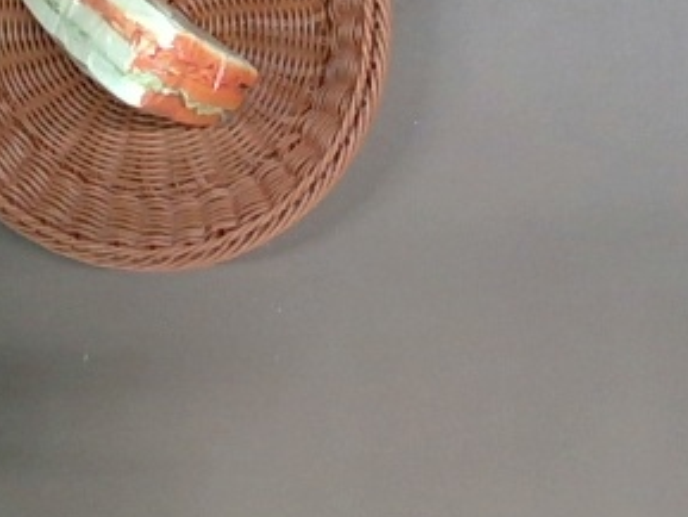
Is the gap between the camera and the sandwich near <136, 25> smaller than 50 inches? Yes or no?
Yes
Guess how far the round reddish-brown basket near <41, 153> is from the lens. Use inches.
About 23.2 inches
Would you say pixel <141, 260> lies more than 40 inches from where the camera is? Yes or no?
No
